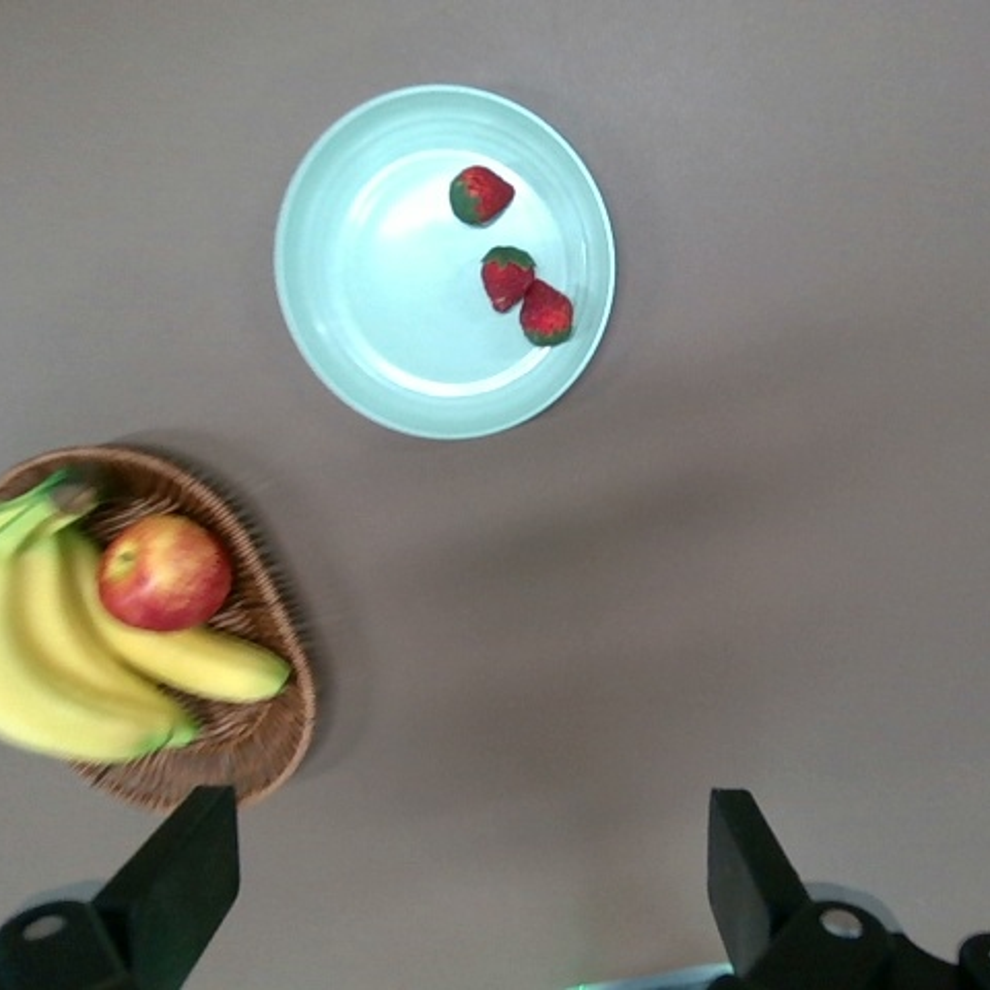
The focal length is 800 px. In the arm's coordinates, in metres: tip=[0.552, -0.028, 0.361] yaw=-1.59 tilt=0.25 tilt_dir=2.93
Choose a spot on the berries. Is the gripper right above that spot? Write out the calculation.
Berries: pixel (481, 194)
Spot straight below the gripper: (534, 421)
Offset right in the picture: about -0.028 m
Offset up in the picture: about 0.131 m
Picture right, in the arm's axes = (cos(yaw), sin(yaw)) = (cos(-1.59), sin(-1.59)) = (-0.019, -1.000)
Picture up, in the arm's axes = (-sin(yaw), cos(yaw)) = (1.000, -0.019)
Move = offset right * picture right + offset up * picture up = -0.028 * (-0.019, -1.000) + 0.131 * (1.000, -0.019) = (0.132, 0.026) m
Target = tip + move = (0.552, -0.028) + (0.132, 0.026) = (0.684, -0.002) m
Length of the move = sqrt(0.132^2 + 0.026^2) = 0.135 m
Lined up (within 0.02 m)? 0.135 >= 0.02, so no
